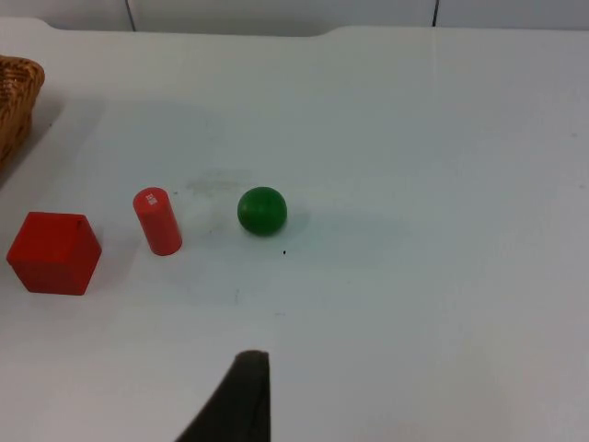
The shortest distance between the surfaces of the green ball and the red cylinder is 2.1 inches.
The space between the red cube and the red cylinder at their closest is 1.7 inches.
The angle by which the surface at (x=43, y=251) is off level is 7°.
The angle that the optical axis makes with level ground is 48°.
